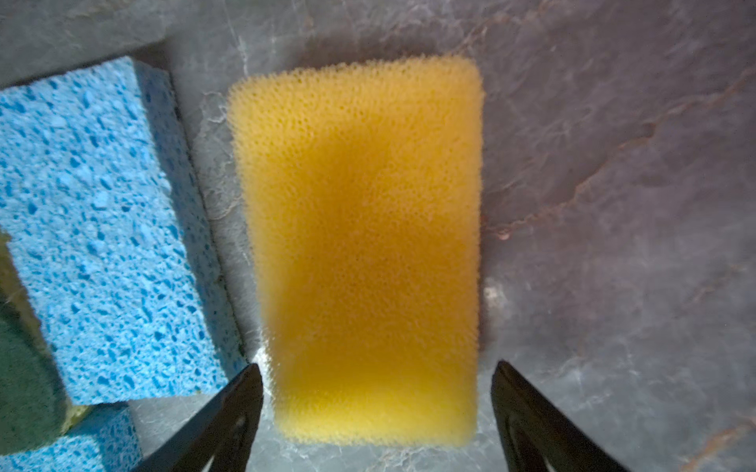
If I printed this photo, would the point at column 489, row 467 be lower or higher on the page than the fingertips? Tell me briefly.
In the photo, the point at column 489, row 467 appears lower than the fingertips.
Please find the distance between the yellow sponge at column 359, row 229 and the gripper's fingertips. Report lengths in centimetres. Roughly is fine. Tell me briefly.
The separation between the fingertips and the yellow sponge at column 359, row 229 measures 5 centimetres.
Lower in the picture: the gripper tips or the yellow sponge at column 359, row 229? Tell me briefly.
In the picture, the gripper tips appear lower than the yellow sponge at column 359, row 229.
